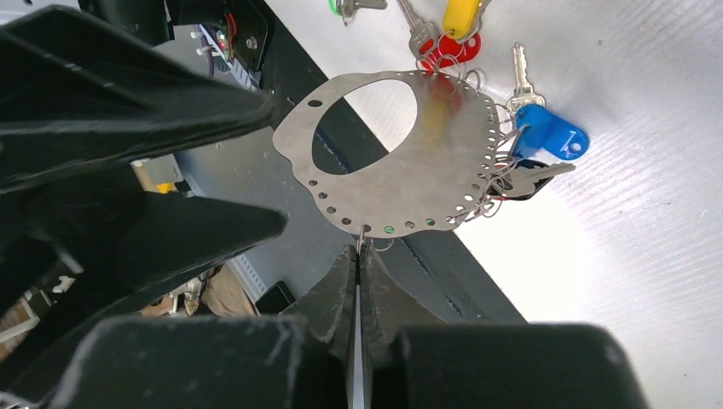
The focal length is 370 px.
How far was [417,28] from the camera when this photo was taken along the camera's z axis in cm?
27.7

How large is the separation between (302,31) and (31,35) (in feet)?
0.906

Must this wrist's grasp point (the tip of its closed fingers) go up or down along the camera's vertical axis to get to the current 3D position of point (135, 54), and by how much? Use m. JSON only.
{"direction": "up", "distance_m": 0.073}

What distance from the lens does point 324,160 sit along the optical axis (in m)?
0.419

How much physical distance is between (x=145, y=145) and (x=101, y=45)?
43mm

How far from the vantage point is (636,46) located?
0.635ft

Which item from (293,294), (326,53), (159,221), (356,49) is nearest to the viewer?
(159,221)

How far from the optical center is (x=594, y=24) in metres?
0.202

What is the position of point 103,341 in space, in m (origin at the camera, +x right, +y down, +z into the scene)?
(-0.023, 0.012, 0.032)

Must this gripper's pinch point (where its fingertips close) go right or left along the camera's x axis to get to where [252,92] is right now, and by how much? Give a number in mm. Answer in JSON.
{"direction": "left", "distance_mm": 40}

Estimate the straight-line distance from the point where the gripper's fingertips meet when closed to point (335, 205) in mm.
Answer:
24

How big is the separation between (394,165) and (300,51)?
26.0 centimetres

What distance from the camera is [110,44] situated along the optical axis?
128mm

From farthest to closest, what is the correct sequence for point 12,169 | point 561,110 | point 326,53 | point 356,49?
point 326,53, point 356,49, point 561,110, point 12,169

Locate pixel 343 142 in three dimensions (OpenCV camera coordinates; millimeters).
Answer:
(-20, -69, 390)

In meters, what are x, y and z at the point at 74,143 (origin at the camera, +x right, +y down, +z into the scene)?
(-0.089, -0.020, 0.113)

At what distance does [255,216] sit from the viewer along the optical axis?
7.53 inches

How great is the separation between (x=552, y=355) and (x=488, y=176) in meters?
0.154

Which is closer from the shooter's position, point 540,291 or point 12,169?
point 12,169

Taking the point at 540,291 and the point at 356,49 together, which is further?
the point at 356,49

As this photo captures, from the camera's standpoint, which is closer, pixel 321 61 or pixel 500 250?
pixel 500 250

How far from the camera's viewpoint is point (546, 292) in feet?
0.943

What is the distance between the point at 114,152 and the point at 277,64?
33.2cm

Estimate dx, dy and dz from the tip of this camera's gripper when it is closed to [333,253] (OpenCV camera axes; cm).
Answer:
(-3.6, 4.3, 33.8)

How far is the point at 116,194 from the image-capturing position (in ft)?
0.569

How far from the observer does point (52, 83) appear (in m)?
0.123
